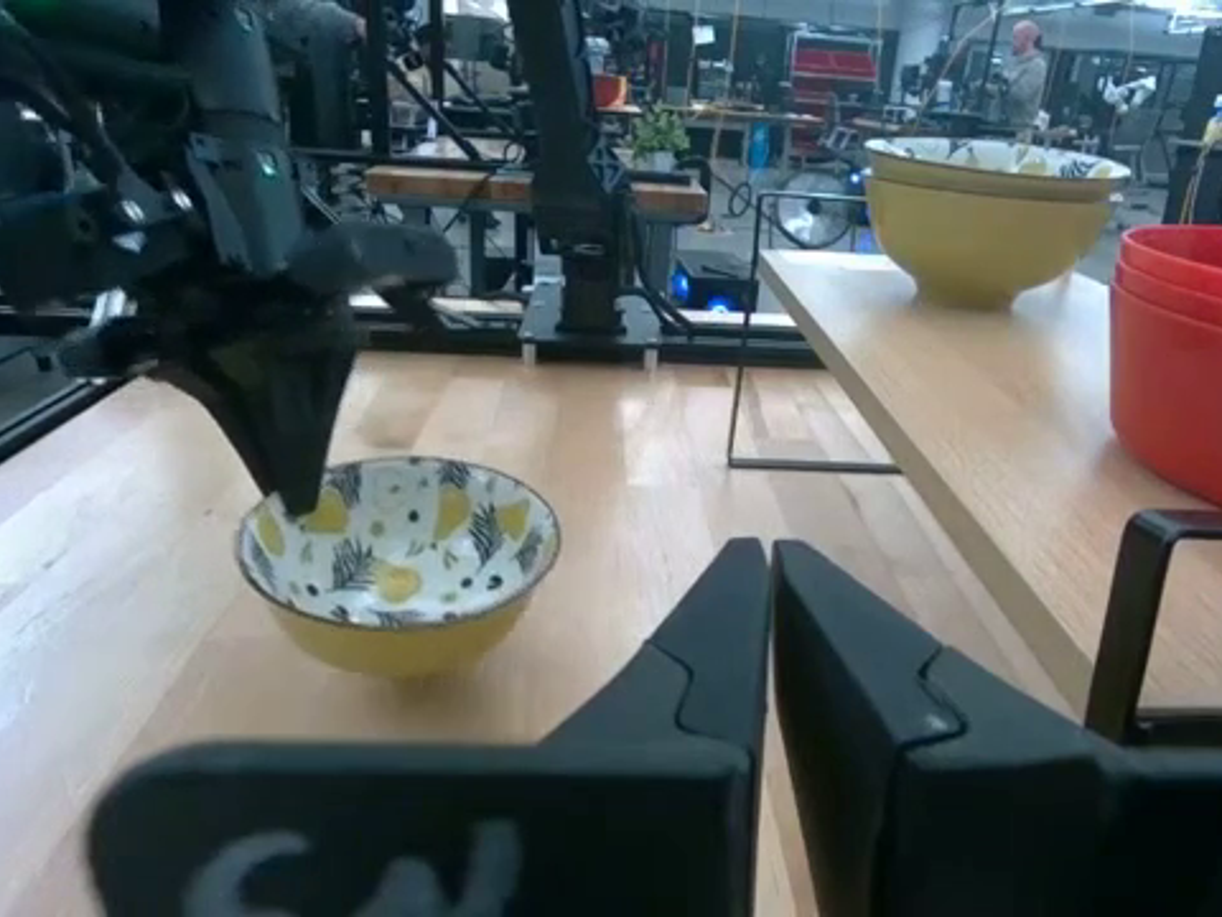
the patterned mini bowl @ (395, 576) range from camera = 0.36 meters.
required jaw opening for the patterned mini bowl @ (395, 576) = 0.11 meters.
